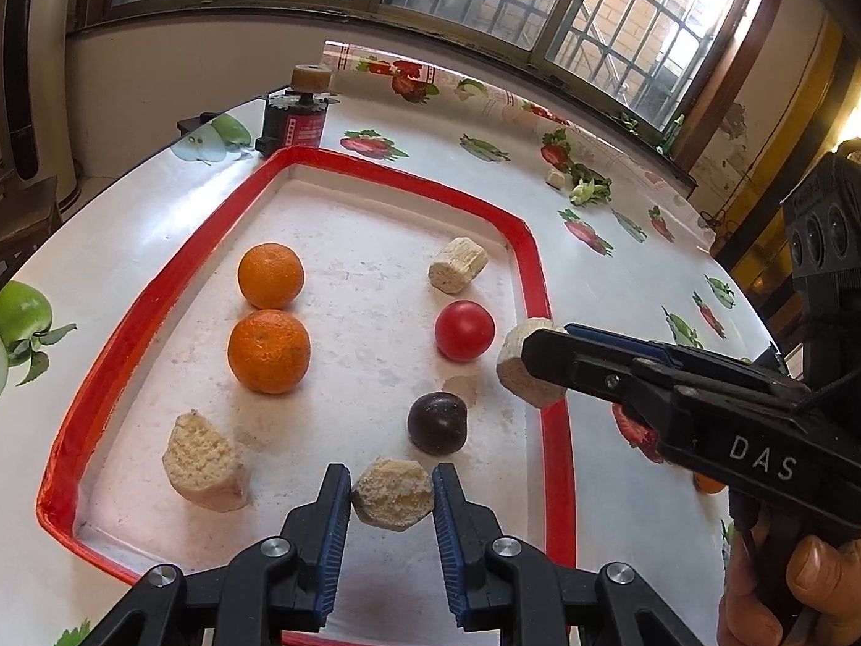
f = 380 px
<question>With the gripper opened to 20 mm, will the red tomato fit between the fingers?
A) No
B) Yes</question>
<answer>A)</answer>
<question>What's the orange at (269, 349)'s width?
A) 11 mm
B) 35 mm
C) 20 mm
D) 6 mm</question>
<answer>B)</answer>
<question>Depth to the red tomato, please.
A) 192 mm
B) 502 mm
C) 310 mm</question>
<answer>A)</answer>
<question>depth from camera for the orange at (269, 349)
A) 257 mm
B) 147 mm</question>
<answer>B)</answer>
